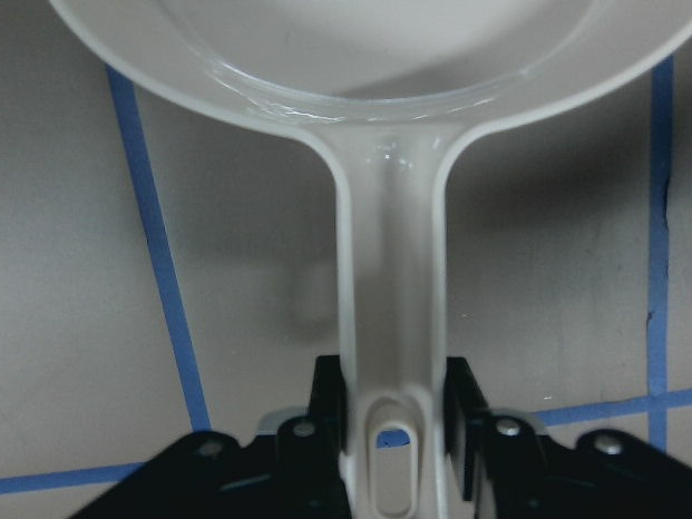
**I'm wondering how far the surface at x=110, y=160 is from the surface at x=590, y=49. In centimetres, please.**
19.9 centimetres

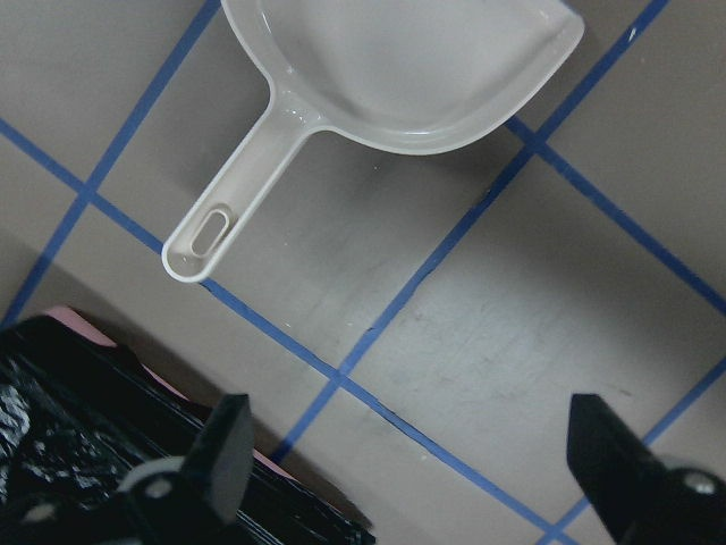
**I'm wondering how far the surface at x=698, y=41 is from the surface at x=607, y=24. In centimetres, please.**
6.5 centimetres

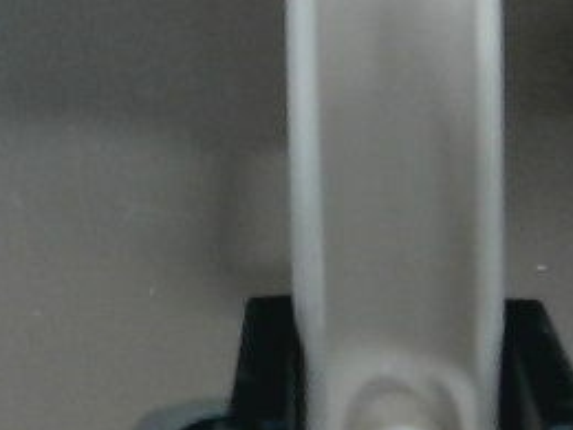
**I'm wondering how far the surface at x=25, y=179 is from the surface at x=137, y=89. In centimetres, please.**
3.3 centimetres

